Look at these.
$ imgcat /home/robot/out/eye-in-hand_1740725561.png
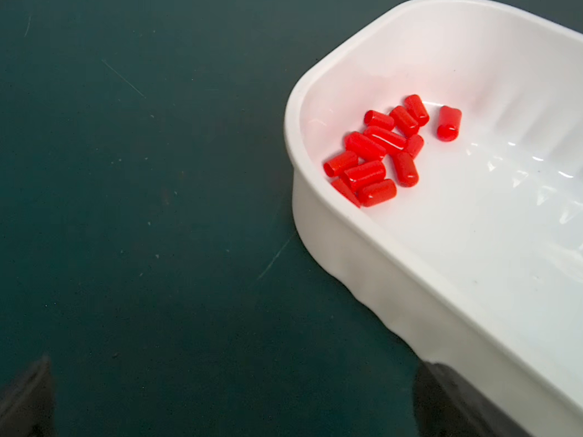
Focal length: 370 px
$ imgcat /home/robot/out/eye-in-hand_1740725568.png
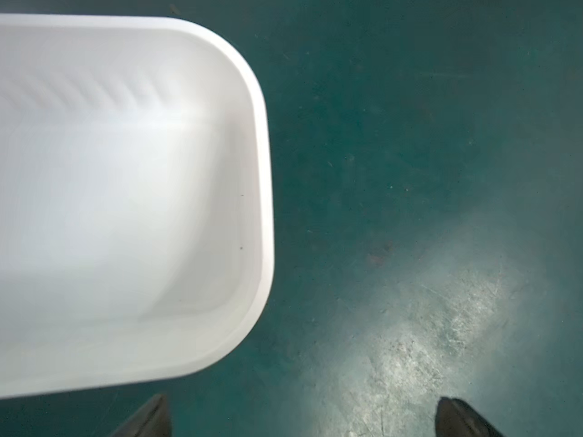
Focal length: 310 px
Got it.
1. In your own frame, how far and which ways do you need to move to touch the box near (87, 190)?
The hand-frame displacement from the fingertips to the box near (87, 190) is 14.1cm to the left, 2.9cm up and 12.7cm forward.
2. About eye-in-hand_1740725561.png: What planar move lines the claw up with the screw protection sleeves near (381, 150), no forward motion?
The gripper is lined up with the screw protection sleeves near (381, 150) once it moves 8.0cm to the right and 0.5cm up.
